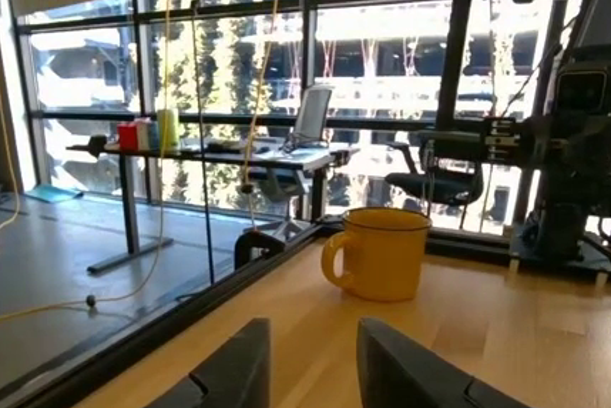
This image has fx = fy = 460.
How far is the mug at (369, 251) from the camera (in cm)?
55.7
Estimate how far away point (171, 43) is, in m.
3.681
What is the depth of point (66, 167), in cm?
461.8
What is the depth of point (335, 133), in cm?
329.6
